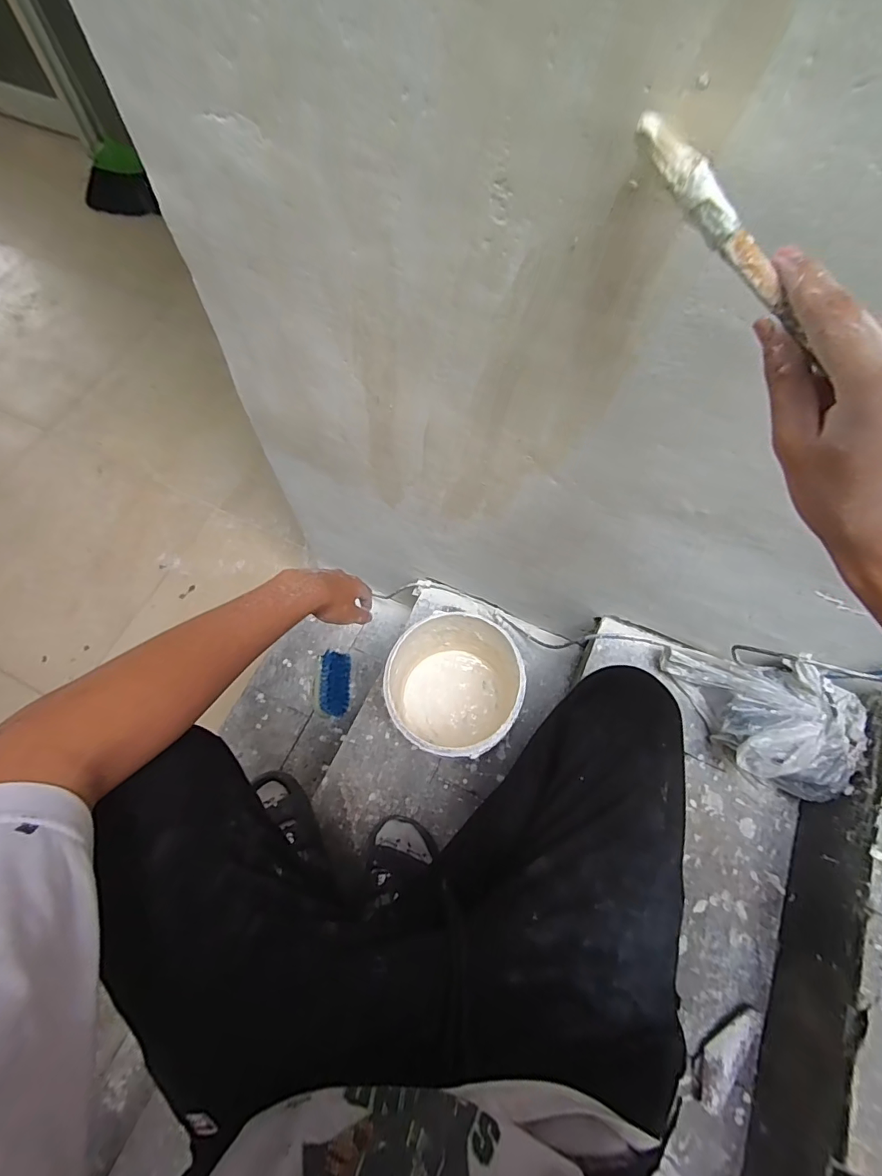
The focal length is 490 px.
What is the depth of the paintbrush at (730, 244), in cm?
22.8
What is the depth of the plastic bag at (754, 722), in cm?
60.3
